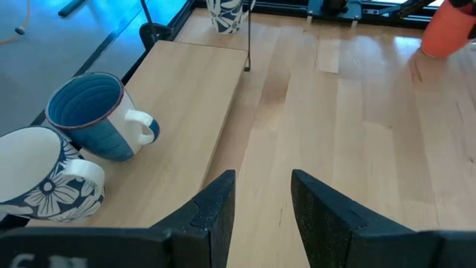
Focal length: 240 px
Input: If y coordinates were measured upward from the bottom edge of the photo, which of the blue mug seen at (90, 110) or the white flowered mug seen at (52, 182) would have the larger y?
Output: the blue mug
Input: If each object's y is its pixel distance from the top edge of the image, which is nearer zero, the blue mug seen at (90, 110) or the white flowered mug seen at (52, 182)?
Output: the blue mug
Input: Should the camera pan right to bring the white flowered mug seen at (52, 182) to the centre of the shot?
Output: no
